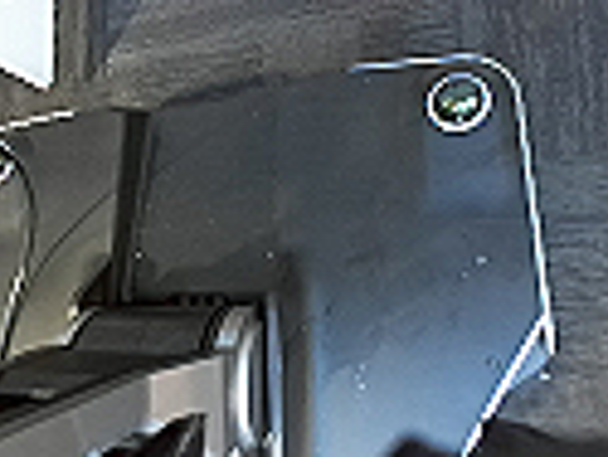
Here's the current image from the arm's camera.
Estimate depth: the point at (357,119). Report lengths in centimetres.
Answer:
approximately 43.0 cm
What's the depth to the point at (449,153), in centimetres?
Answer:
approximately 40.2 cm
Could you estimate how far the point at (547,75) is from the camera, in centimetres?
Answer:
approximately 64.9 cm
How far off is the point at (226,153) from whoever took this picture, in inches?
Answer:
approximately 19.6 in
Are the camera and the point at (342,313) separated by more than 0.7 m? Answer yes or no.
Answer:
no
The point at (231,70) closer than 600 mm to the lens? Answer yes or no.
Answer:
no
